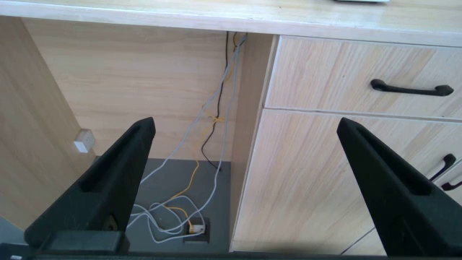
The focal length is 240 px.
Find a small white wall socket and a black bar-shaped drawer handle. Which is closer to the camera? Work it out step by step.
Small white wall socket: pixel (84, 141), depth ≈ 115.6 cm
Black bar-shaped drawer handle: pixel (411, 89), depth ≈ 36.3 cm
Depths: 36.3 < 115.6
Closer: black bar-shaped drawer handle
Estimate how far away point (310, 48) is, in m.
0.332
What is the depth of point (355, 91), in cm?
38.5
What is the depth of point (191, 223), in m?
1.145
